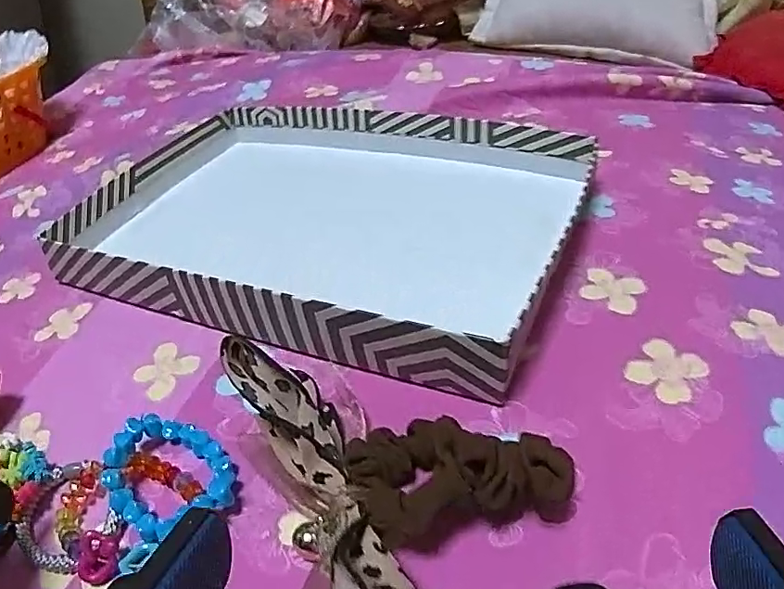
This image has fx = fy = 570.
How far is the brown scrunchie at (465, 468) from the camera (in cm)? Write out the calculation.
Actual span ≈ 7.3 cm
Edge pixels: (357, 498), (568, 453)
Apparent span = sqrt((568 - 357)^2 + (498 - 453)^2) = 216 px
Depth = focal length * actual span / apparent span = 570 * 7.3 / 216 = 19.3 cm
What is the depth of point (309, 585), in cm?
17.2
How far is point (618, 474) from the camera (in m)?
0.217
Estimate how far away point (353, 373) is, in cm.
26.1
